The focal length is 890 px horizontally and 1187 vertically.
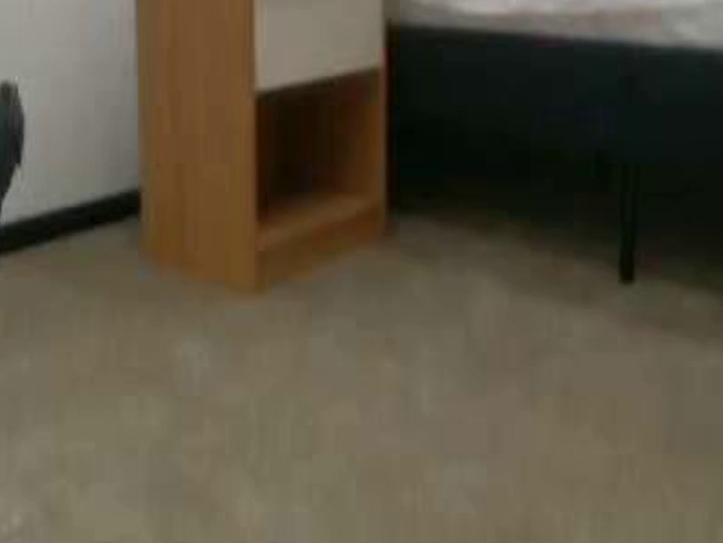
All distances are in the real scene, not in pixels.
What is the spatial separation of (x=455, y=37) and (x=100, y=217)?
83.9 cm

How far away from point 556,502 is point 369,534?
22.3 centimetres

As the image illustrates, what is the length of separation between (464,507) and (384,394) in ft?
0.862

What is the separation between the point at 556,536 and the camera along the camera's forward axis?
1.006 m

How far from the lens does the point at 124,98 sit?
78.48 inches

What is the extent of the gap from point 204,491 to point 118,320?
52.4cm

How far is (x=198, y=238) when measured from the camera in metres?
1.689

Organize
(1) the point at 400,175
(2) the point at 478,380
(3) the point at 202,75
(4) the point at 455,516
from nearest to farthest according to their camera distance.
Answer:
1. (4) the point at 455,516
2. (2) the point at 478,380
3. (3) the point at 202,75
4. (1) the point at 400,175

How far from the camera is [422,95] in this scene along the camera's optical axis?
6.309ft

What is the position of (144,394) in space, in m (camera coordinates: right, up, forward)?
(-0.313, -0.131, 1.282)

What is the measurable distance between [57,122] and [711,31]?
1301mm

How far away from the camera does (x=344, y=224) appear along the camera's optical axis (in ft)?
5.922

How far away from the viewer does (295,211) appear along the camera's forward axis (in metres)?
1.783

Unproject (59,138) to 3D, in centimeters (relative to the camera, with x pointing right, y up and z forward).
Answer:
(-65.5, 21.3, 187.6)

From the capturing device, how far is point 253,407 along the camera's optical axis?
1.253 meters

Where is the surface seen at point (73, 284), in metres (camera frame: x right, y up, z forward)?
(-0.544, -0.018, 1.661)

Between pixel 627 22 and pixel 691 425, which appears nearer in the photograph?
pixel 691 425

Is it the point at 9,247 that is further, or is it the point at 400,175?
the point at 400,175

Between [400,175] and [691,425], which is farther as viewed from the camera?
[400,175]

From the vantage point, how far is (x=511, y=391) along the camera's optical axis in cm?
130.4

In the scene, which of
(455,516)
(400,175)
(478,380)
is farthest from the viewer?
(400,175)

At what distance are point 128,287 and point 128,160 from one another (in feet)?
1.452

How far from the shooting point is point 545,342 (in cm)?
144.1
